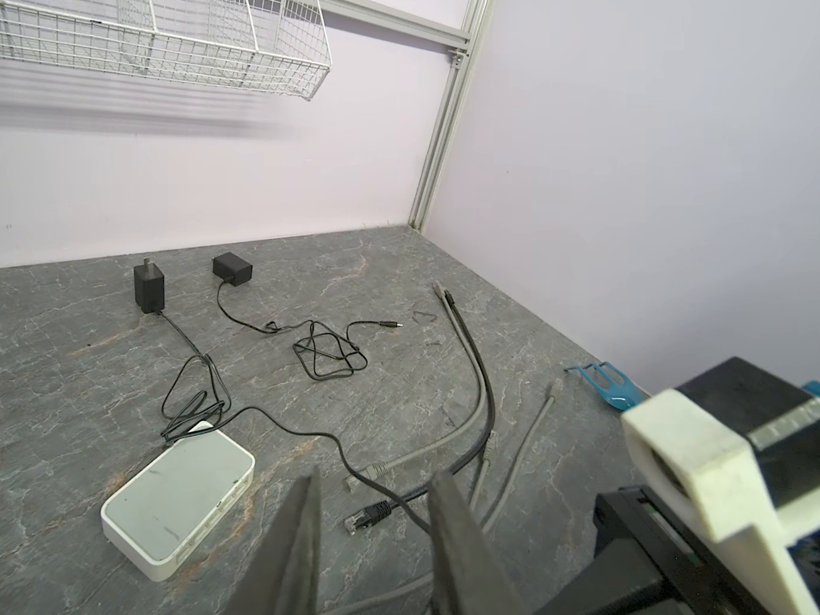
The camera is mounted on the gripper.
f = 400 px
| the switch near (177, 494) along-axis offset from the jaw tips (centimeters) | 15.5 |
| TCP lateral offset to the switch near (177, 494) (centimeters) | 15.0 left |
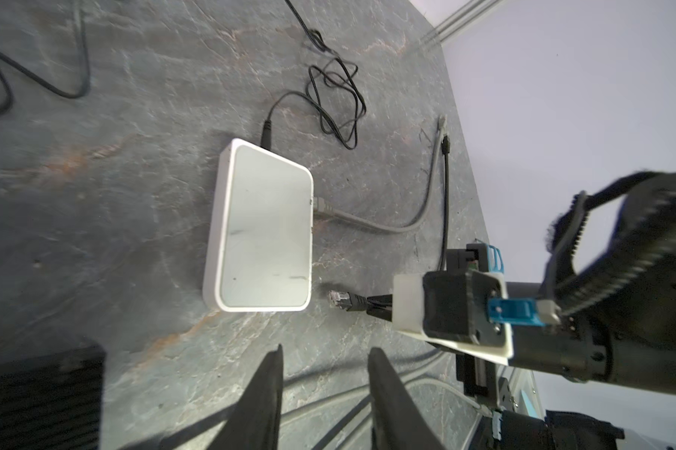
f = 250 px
| the switch along-axis offset from the jaw tips (centimeters) | 9.0 |
| TCP lateral offset to the switch (centimeters) | 3.4 left |
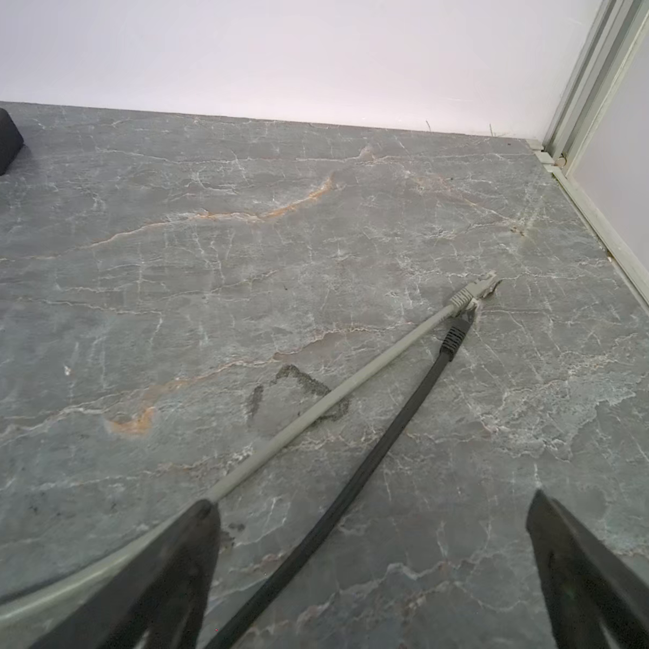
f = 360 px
| the black plug near (457, 334) along-axis offset from the jaw tips (centimeters) | 11.7 |
| TCP lateral offset to the grey plug near (474, 292) (centimeters) | 6.5 right |
